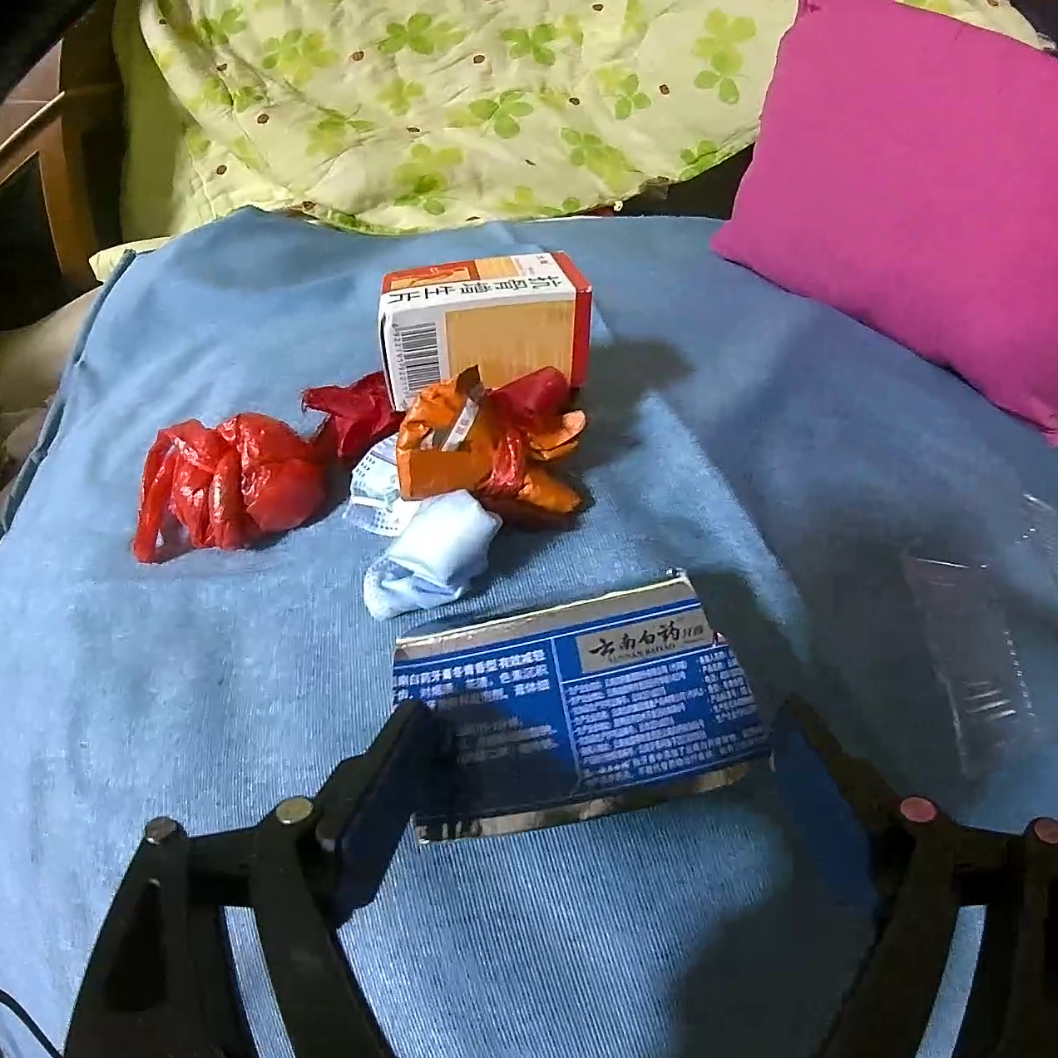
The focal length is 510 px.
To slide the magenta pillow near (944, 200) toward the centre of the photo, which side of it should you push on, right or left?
Right
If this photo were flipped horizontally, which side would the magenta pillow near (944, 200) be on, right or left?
Left
